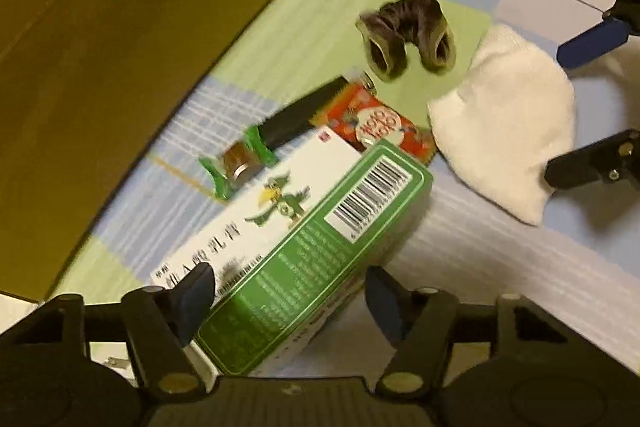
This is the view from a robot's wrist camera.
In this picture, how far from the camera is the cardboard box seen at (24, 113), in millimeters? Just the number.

160

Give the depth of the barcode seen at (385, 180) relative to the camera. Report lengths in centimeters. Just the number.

14.8

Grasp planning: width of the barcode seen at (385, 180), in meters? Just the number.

0.015

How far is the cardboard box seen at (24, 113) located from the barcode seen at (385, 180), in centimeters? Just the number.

17.6

